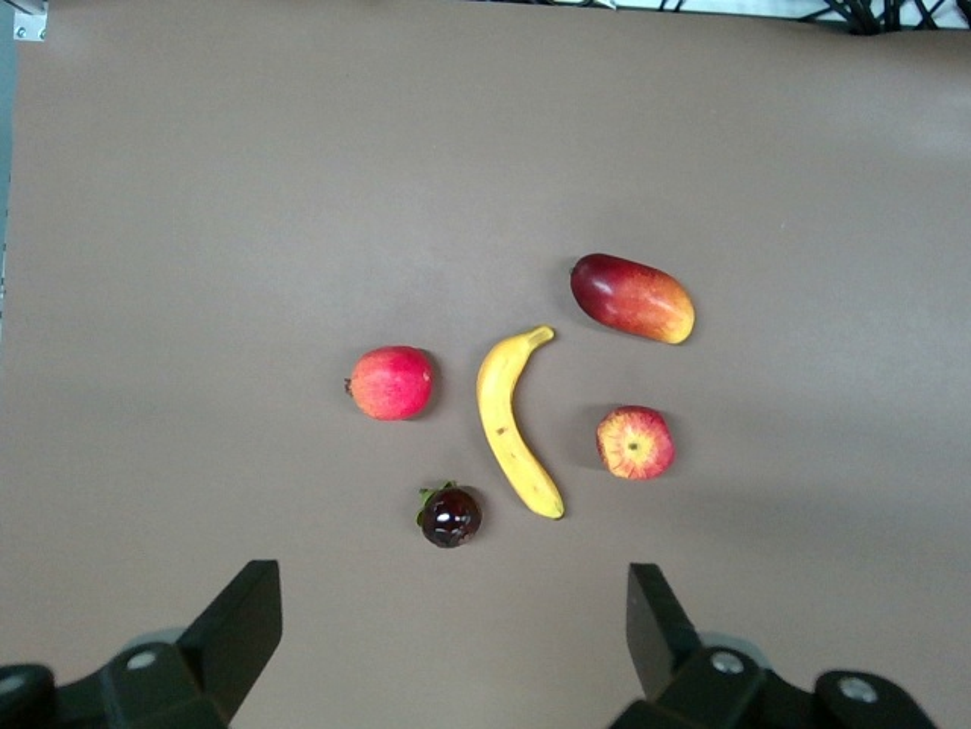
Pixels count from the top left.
width of the apple at (x=634, y=447) in scene ... 6.7 centimetres
the dark fruit at (x=449, y=517) aperture needed ... 5.9 centimetres
the large red fruit at (x=389, y=383) measured width ... 8.4 centimetres
viewer distance to the banana at (x=501, y=371) ... 56.5 centimetres
depth of the apple at (x=634, y=447) ... 52.8 centimetres
